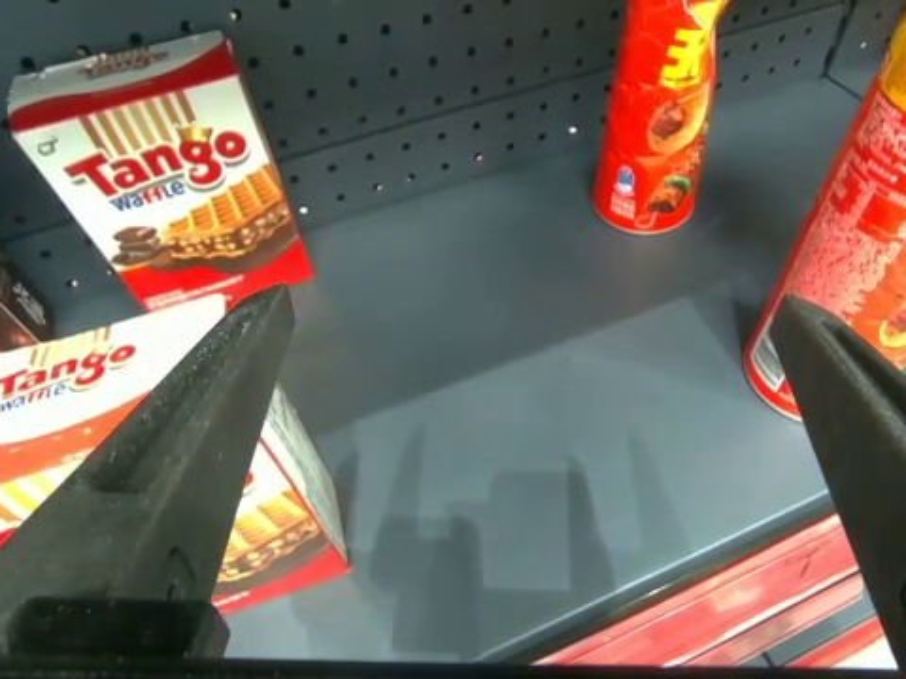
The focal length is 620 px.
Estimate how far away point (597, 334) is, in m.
0.354
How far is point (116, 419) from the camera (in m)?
0.159
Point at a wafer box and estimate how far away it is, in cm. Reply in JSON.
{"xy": [133, 121], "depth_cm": 27.7}
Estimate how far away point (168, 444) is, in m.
0.083
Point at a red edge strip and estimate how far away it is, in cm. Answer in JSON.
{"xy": [754, 604], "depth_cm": 28.6}
